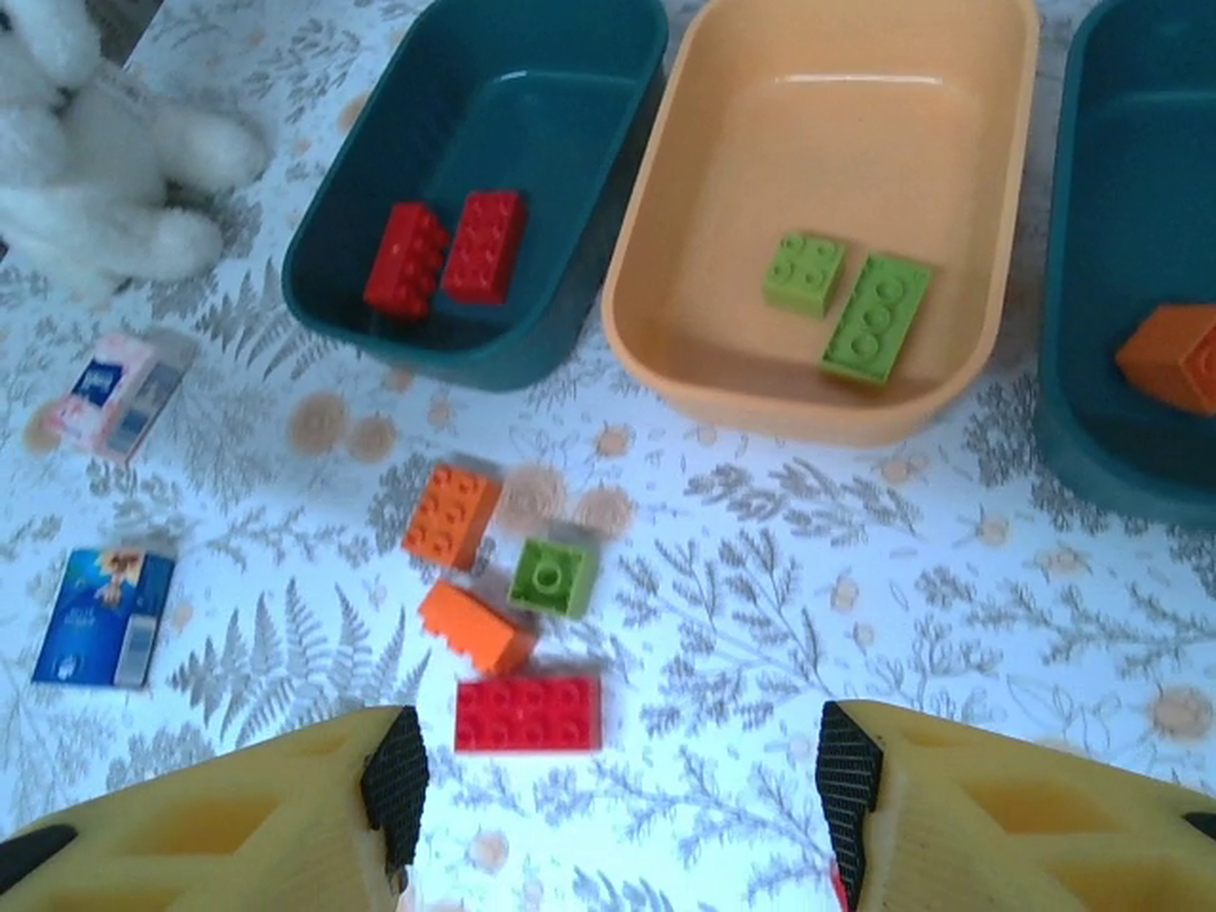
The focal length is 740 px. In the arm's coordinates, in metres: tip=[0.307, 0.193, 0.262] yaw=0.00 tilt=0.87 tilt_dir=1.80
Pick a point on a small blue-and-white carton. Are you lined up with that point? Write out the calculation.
Small blue-and-white carton: at (105, 616)
Spot straight below the gripper: (772, 757)
Gap right in the image ≈ -0.343 m
Gap up in the image ≈ 0.075 m
Image right, in the arm's axes = (cos(yaw), sin(yaw)) = (cos(0.00), sin(0.00)) = (1.000, 0.000)
Image up, in the arm's axes = (-sin(yaw), cos(yaw)) = (0.000, 1.000)
Move = gap right · image right + gap up · image up = -0.343 · (1.000, 0.000) + 0.075 · (0.000, 1.000) = (-0.343, 0.075) m
New position = tip + move = (0.307, 0.193) + (-0.343, 0.075) = (-0.036, 0.268) m
Length of the move = √((-0.343)² + 0.075²) = 0.351 m
Lined up (within 0.02 m)? 0.351 ≥ 0.02, so no
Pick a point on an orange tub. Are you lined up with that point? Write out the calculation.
Orange tub: at (836, 152)
Spot straight below the gripper: (772, 757)
Gap right in the image ≈ 0.065 m
Gap up in the image ≈ 0.303 m
Image right, in the arm's axes = (cos(yaw), sin(yaw)) = (cos(0.00), sin(0.00)) = (1.000, 0.000)
Image up, in the arm's axes = (-sin(yaw), cos(yaw)) = (0.000, 1.000)
Move = gap right · image right + gap up · image up = 0.065 · (1.000, 0.000) + 0.303 · (0.000, 1.000) = (0.065, 0.303) m
New position = tip + move = (0.307, 0.193) + (0.065, 0.303) = (0.372, 0.496) m
Length of the move = √(0.065² + 0.303²) = 0.310 m
Lined up (within 0.02 m)? 0.310 ≥ 0.02, so no
